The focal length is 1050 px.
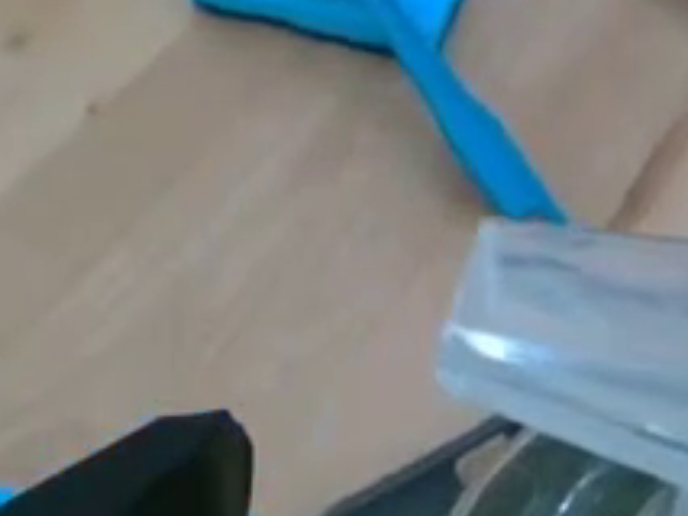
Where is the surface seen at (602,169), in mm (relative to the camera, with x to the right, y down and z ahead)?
(96, -33, 379)

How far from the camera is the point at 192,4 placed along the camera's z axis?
44.9cm

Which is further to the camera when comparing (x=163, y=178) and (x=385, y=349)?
(x=163, y=178)

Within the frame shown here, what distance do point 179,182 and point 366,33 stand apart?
0.09 m

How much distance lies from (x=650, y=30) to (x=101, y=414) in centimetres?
26.0

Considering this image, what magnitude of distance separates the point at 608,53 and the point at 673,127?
0.05m

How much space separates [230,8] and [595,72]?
0.15 metres

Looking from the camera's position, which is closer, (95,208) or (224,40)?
(95,208)

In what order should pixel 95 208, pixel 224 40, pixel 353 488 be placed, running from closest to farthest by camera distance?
1. pixel 353 488
2. pixel 95 208
3. pixel 224 40

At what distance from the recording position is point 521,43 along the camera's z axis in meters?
0.42

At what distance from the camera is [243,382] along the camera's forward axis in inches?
13.50

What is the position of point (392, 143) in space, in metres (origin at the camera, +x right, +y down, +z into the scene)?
(0.019, -0.043, 0.395)

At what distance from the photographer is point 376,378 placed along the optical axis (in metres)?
0.34

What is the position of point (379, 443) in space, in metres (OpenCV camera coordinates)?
(0.012, 0.057, 0.325)

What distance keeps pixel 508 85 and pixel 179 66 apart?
0.435 feet

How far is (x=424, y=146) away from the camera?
0.39 meters

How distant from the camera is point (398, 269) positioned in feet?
1.19

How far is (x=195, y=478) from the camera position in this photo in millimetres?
92

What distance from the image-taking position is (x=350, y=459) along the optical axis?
1.061ft

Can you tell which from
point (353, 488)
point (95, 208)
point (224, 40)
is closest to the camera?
point (353, 488)

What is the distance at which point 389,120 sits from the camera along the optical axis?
40.2 centimetres

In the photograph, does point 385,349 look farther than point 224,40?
No
